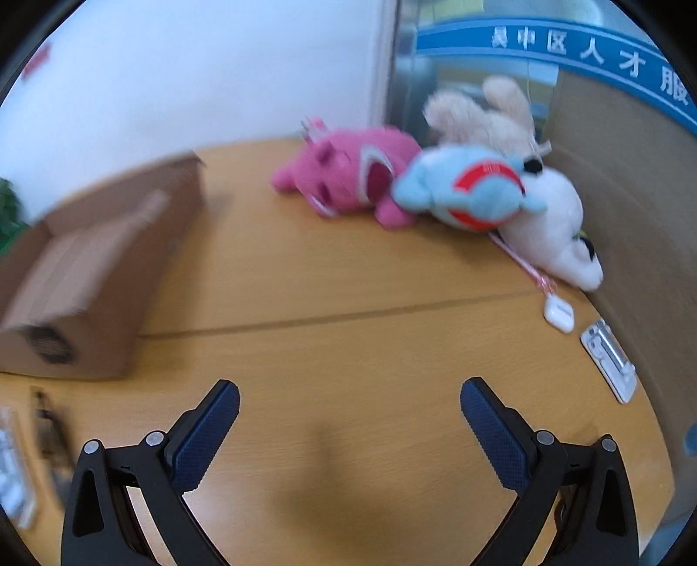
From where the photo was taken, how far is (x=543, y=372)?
216 mm

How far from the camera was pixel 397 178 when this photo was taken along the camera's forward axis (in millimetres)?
351

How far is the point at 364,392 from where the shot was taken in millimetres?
204

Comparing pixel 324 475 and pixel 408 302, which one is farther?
pixel 408 302

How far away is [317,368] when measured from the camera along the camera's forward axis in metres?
0.216

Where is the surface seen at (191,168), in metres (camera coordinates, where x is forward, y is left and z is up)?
(0.352, 0.262, 0.225)

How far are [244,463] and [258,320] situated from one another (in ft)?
0.437

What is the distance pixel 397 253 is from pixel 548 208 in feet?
0.727

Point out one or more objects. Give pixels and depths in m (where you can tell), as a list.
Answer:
- white earbud case (559,316): 0.249 m
- silver clip (608,359)

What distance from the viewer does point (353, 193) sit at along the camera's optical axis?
13.46 inches

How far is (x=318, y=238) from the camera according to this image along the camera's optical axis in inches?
13.55

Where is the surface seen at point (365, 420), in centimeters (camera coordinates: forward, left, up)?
(18.7, -1.4, -8.9)

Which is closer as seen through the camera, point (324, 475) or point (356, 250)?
point (324, 475)

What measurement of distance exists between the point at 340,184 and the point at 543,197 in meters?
0.277

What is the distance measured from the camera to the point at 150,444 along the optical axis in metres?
0.060

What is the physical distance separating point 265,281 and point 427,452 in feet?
0.753

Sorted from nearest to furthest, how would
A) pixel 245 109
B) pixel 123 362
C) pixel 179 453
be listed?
pixel 179 453
pixel 123 362
pixel 245 109

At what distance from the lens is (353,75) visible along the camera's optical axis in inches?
25.97
